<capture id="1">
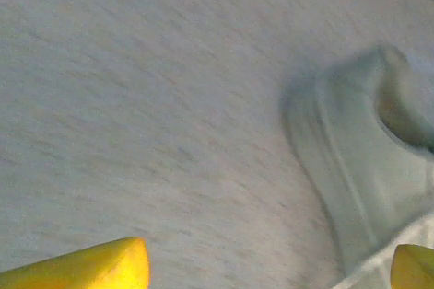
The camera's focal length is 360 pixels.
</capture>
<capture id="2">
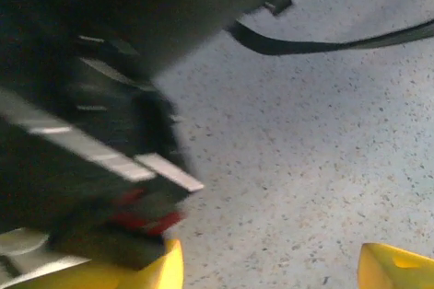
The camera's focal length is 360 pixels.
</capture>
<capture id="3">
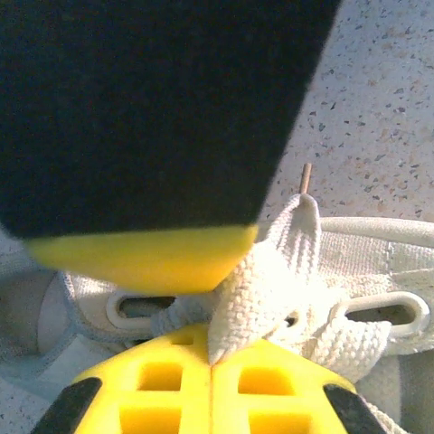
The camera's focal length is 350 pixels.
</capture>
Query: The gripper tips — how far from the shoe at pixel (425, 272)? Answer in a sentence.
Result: I estimate 5.9 cm.
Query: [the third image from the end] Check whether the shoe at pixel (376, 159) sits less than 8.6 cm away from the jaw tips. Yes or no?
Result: No.
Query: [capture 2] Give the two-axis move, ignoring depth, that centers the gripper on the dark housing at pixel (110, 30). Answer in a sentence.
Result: Move the gripper 2.6 cm to the left and 6.1 cm up.
